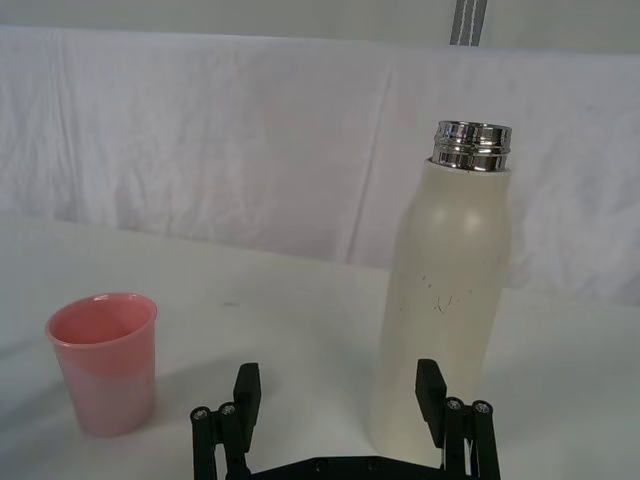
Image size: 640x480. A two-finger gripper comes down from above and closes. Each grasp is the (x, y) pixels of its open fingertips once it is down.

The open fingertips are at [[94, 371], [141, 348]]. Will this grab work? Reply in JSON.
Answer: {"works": false, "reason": "too_narrow"}

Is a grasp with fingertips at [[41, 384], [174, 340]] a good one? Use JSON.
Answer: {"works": true}

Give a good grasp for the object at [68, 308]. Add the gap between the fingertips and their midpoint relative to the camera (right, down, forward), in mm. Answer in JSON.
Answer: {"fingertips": [[33, 370], [175, 335]], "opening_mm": 90, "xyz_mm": [-153, 75, 279]}

